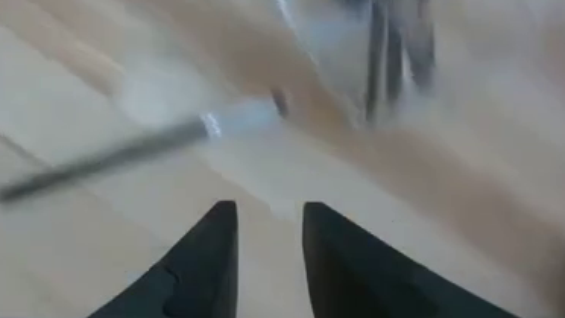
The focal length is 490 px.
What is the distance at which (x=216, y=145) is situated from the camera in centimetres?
24.6

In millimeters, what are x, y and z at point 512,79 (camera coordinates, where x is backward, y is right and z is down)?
(-308, 135, -47)

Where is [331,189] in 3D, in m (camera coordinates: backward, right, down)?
(-0.263, 0.024, 0.015)

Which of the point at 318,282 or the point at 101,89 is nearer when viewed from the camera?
the point at 318,282

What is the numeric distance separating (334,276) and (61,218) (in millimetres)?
173

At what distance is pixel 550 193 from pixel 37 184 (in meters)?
0.281

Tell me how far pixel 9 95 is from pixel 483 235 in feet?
0.844

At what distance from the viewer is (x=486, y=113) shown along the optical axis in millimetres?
299

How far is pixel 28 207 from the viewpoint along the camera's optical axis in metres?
0.214

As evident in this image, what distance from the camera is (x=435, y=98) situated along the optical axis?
28.9 centimetres

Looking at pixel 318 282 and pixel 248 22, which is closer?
pixel 318 282

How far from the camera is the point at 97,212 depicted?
224mm

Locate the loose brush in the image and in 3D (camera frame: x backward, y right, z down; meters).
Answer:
(140, 146), at (-0.233, -0.069, -0.006)

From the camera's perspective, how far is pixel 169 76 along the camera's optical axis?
242 millimetres

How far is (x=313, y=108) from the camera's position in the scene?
26.5 centimetres

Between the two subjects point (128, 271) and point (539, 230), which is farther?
point (539, 230)

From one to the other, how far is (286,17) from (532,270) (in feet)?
0.641

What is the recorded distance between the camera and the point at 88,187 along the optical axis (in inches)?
8.81
